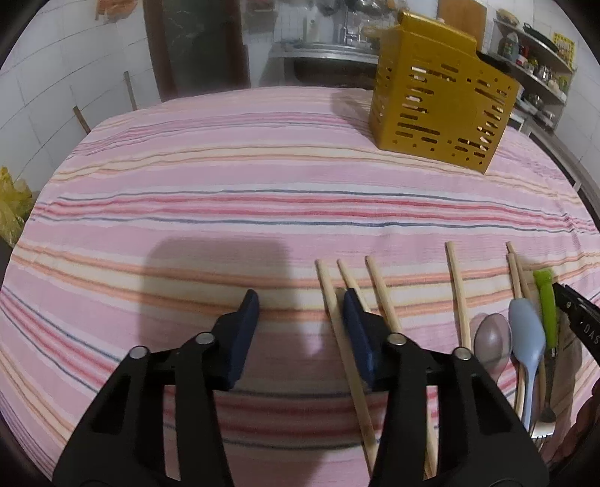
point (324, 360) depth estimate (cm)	10.2
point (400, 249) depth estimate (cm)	14.1
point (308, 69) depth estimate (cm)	78.5
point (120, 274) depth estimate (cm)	12.3
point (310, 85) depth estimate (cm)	87.6
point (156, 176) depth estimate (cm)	18.2
